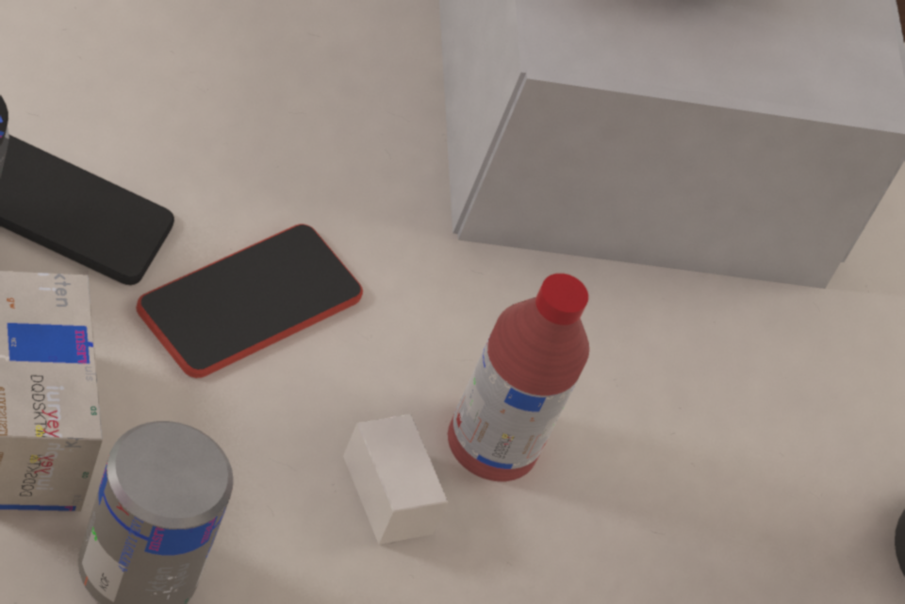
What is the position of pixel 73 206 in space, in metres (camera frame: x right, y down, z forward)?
(-0.248, -0.063, 1.938)

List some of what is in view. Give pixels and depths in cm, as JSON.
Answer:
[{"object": "box", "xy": [395, 478], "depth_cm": 183.6}, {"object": "bottle", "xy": [521, 381], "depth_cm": 182.3}]

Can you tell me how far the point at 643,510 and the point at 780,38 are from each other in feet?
1.08

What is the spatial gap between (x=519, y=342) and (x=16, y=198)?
14.06 inches

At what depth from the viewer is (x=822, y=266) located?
2061 millimetres

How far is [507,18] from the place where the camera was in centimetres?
194.6

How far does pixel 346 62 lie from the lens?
209.1 centimetres

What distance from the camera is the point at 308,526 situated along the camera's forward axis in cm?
184.5

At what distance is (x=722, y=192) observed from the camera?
1.99 metres

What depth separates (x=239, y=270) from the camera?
1.94 metres

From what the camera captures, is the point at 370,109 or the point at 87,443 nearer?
the point at 87,443

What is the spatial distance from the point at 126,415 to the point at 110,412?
0.033ft

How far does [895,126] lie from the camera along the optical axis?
6.408 ft

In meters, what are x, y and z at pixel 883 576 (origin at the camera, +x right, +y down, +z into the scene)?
(0.282, 0.179, 1.941)

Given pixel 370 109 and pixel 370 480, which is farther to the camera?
pixel 370 109

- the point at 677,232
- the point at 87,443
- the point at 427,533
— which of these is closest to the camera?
the point at 87,443

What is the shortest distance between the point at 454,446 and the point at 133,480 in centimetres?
27.7

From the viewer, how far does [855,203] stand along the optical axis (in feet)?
6.58
